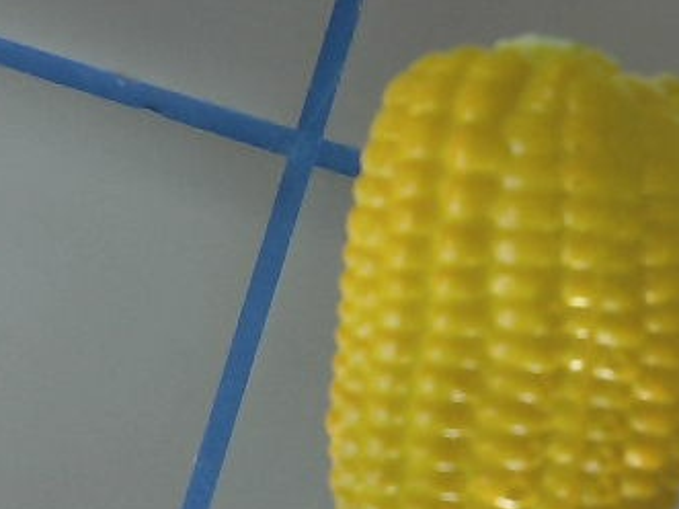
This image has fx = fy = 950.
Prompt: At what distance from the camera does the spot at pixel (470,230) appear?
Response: 112 mm.

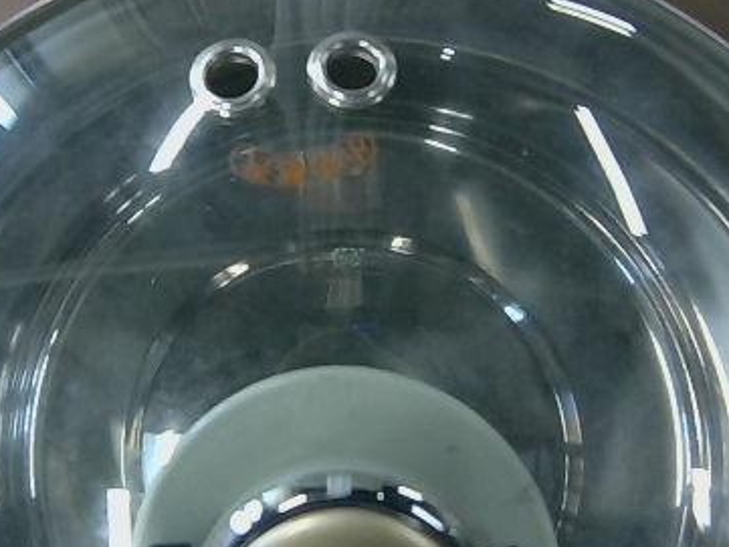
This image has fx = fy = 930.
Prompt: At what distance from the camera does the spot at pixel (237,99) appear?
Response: 208 mm.

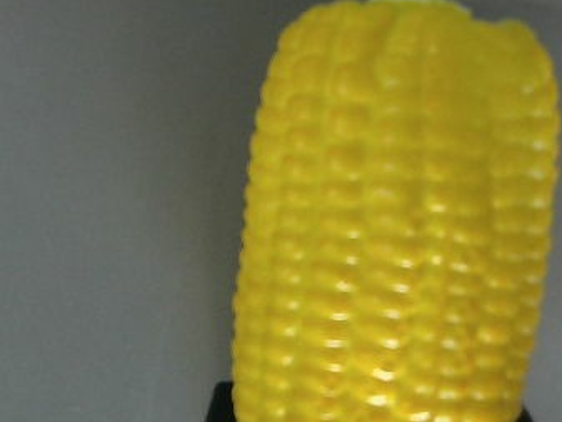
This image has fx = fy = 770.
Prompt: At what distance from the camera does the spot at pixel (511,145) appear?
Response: 118 mm.

